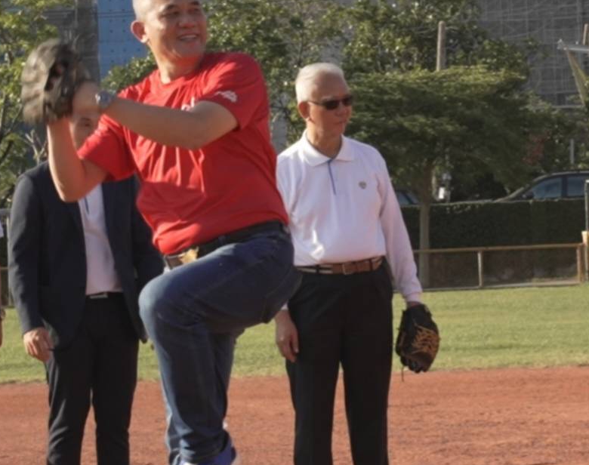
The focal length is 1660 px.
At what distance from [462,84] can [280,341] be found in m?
37.9

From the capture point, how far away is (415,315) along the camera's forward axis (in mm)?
7814

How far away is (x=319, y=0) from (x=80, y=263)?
46.6 m

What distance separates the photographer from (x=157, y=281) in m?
4.92

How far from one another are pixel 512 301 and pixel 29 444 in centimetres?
1905

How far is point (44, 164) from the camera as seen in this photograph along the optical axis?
8.09 m

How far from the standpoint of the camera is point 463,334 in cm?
2202

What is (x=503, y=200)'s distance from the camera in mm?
44537

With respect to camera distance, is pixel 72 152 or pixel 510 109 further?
pixel 510 109

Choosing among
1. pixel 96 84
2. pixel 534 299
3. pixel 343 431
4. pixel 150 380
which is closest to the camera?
pixel 96 84

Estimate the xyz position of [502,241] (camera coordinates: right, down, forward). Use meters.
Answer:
(5.51, 0.25, 43.79)

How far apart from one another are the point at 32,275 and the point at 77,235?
278mm

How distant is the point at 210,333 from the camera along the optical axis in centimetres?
501

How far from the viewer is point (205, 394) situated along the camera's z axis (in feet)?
16.4

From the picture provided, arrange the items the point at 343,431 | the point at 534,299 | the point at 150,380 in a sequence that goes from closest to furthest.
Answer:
the point at 343,431 < the point at 150,380 < the point at 534,299

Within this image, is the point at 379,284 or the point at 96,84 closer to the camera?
the point at 96,84

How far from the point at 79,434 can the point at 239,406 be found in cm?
593

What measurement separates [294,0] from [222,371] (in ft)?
159

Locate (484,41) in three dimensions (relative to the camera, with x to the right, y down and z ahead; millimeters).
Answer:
(6208, -6258, 54031)

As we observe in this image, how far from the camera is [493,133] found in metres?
44.4

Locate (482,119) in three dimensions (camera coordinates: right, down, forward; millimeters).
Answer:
(5018, -3007, 44035)

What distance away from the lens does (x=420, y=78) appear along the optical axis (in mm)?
45116
